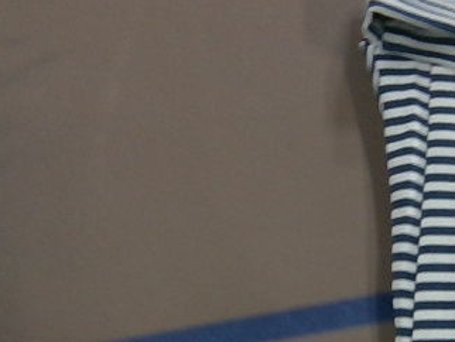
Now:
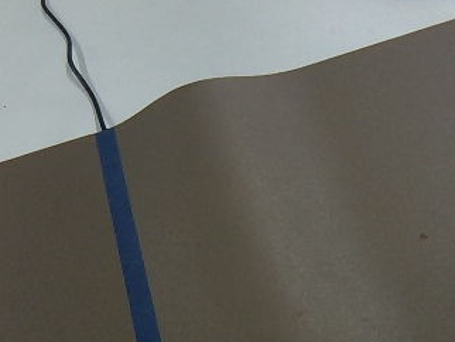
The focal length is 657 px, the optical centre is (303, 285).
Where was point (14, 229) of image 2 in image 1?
out of view
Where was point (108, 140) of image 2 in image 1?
out of view
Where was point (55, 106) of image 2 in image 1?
out of view
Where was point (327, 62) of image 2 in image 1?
out of view
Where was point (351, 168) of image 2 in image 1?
out of view
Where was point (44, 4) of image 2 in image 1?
out of view
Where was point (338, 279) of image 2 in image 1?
out of view
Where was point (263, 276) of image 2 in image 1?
out of view
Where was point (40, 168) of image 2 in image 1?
out of view
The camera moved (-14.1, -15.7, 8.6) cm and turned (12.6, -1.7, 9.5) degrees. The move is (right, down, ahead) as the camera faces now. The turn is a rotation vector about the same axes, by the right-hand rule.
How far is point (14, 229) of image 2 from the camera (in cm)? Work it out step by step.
In image 1: out of view, so can't triangulate
Estimated depth ≈ 30.2 cm
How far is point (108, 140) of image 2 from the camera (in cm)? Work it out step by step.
In image 1: out of view, so can't triangulate
Estimated depth ≈ 32.1 cm
